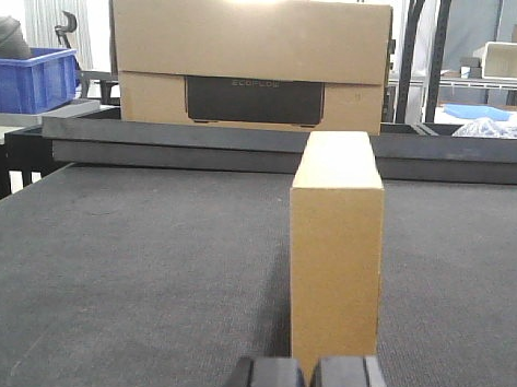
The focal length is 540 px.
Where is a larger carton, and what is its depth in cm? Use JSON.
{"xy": [290, 65], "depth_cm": 95.4}
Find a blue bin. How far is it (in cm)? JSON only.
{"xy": [37, 84], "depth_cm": 160.6}
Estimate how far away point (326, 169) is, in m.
0.350
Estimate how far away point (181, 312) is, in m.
0.480
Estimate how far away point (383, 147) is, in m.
0.977
